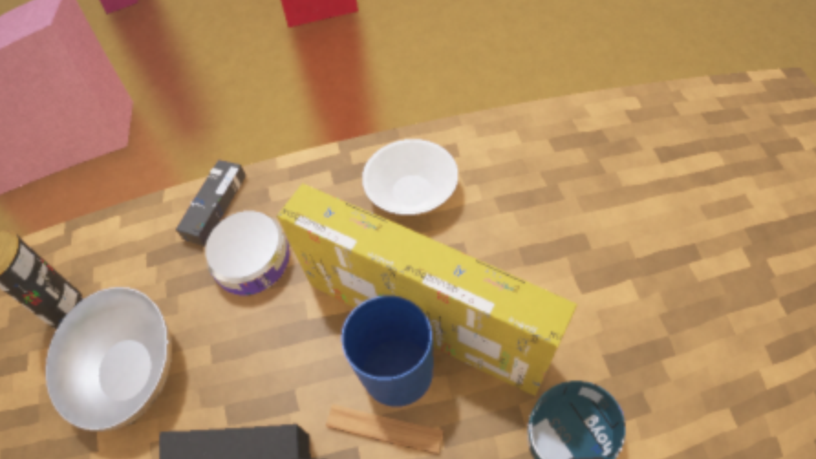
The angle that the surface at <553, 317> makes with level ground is 0 degrees.
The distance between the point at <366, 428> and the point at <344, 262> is 5.8 in.
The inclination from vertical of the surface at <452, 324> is 0 degrees.
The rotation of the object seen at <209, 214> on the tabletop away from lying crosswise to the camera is 70 degrees.
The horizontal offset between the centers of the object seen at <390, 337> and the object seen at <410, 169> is 7.9 in.
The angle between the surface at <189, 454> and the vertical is 90 degrees.
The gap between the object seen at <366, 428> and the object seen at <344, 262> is 2.6 in.
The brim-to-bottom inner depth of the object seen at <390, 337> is 3.4 in.
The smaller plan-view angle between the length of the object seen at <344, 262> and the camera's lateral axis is 30 degrees.
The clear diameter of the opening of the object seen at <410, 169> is 3.6 in.
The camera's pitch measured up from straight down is 33 degrees.
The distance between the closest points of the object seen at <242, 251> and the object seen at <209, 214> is 0.7 in.
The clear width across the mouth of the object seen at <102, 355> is 5.7 in.
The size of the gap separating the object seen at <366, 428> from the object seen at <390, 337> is 0.5 in.
